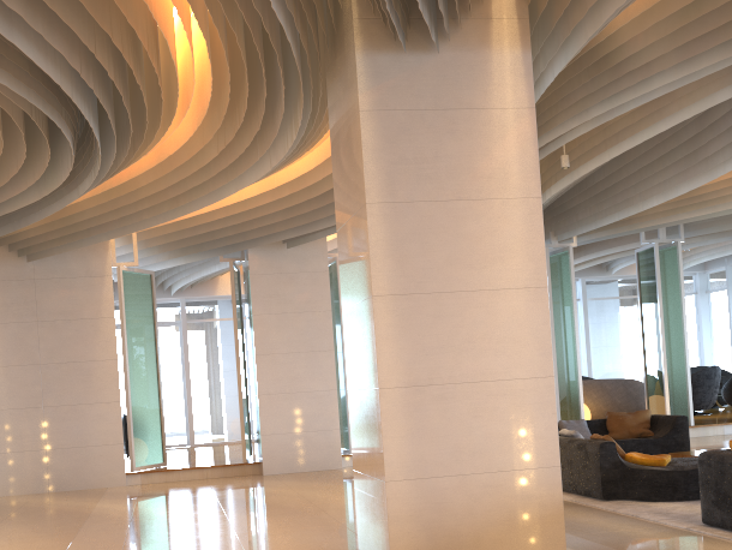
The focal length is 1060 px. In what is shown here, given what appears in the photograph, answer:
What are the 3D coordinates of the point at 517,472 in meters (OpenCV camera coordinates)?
(1.05, 1.36, 7.22)

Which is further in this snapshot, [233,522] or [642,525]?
[233,522]

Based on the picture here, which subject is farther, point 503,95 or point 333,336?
point 333,336

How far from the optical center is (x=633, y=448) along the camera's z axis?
13829mm

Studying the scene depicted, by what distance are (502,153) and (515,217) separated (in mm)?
456

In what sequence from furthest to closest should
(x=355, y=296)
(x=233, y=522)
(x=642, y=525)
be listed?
1. (x=233, y=522)
2. (x=642, y=525)
3. (x=355, y=296)

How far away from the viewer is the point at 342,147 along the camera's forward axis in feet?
26.2

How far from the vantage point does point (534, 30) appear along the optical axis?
8188mm

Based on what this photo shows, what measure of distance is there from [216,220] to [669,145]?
6668 mm

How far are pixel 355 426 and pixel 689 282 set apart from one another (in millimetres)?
20060

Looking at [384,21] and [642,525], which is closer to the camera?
[384,21]

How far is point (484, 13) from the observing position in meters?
7.54

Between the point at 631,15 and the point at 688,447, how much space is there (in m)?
7.47

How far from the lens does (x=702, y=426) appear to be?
1808 cm

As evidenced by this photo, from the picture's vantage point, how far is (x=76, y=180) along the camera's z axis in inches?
453

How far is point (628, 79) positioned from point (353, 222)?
2.82 meters

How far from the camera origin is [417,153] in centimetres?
734

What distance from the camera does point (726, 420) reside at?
1887cm

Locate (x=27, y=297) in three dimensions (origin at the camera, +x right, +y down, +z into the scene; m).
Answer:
(-5.14, 0.35, 16.28)

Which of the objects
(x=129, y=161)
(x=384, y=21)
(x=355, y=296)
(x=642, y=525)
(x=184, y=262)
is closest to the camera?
(x=384, y=21)

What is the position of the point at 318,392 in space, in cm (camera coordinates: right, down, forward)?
(-74, 184, 1665)

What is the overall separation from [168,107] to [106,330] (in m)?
6.71

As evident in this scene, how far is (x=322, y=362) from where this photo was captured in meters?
16.7
